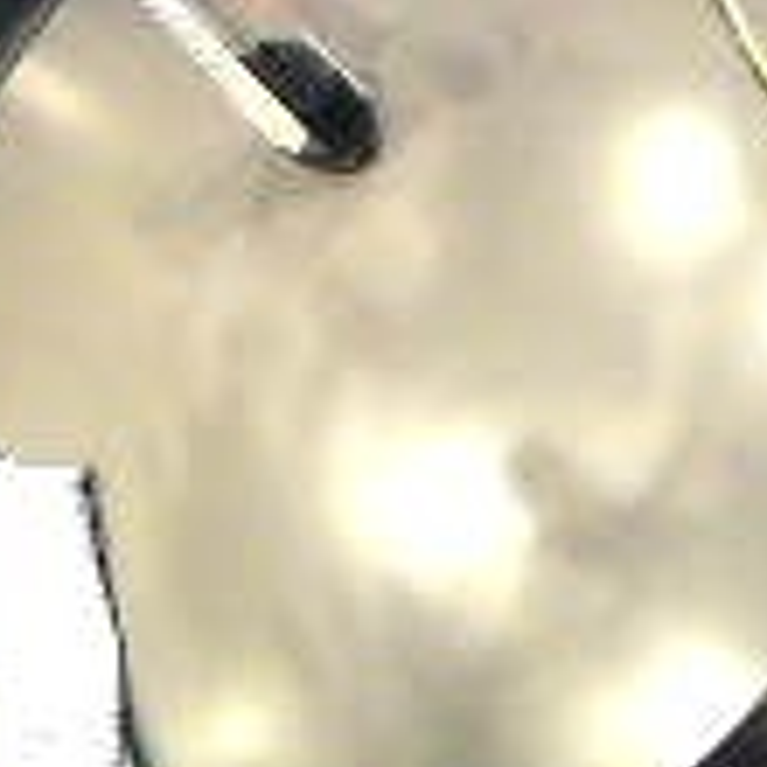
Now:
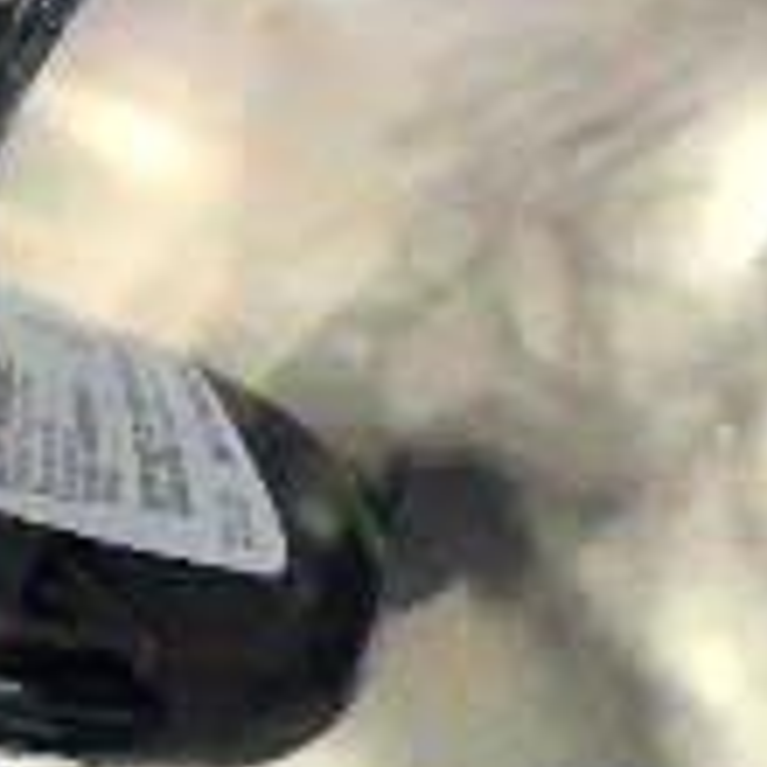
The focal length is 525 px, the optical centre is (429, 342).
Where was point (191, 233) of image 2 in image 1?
hidden
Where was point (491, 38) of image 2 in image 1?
out of view
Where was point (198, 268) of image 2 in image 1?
hidden
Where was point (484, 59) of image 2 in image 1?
out of view
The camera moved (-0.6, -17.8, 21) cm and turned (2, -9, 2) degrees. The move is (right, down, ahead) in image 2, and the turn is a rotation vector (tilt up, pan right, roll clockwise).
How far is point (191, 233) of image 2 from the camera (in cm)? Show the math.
Same point in image 1: hidden, so can't triangulate
Depth by eye ≈ 18.0 cm
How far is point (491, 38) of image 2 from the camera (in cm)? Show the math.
Same point in image 1: out of view, so can't triangulate
Depth by eye ≈ 13.1 cm
